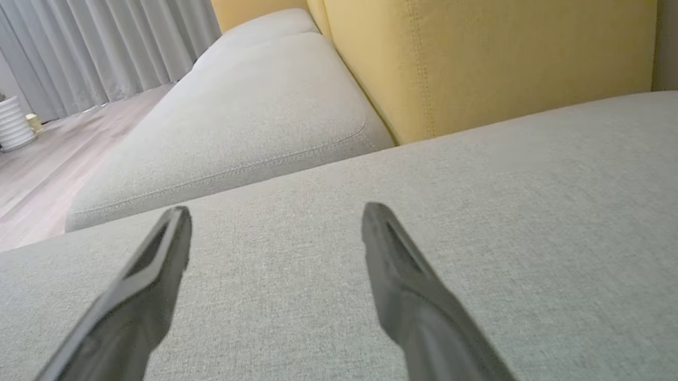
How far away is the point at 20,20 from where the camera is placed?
10.579 feet

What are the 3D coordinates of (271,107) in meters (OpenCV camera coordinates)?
(-0.118, -0.146, 0.736)

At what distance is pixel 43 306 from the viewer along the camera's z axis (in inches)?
12.75

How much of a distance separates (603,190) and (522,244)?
0.08 metres

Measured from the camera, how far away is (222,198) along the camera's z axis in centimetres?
45.0

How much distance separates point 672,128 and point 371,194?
24.4 centimetres

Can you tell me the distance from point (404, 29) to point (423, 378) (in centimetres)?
52.5

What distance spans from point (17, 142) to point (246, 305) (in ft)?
12.02

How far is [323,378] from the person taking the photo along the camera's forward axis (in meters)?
0.22

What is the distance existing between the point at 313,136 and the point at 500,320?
451 millimetres

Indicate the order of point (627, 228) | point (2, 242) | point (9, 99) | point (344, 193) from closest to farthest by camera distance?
point (627, 228), point (344, 193), point (2, 242), point (9, 99)

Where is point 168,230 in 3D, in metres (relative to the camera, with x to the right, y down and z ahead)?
(-0.040, 0.010, 0.095)

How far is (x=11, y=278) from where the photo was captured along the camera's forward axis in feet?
1.27

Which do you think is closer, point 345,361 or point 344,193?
point 345,361

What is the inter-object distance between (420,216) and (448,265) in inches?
2.28

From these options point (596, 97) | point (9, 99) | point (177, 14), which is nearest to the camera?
point (596, 97)

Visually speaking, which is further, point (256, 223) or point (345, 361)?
point (256, 223)

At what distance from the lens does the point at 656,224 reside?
27.3 cm

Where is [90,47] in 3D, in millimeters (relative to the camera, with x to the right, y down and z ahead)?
(-2170, -1260, 3406)

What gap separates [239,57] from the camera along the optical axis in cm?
127.1

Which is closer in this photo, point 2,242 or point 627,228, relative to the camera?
point 627,228

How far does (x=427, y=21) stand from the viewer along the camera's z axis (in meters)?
0.52

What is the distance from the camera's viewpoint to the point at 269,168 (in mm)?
618
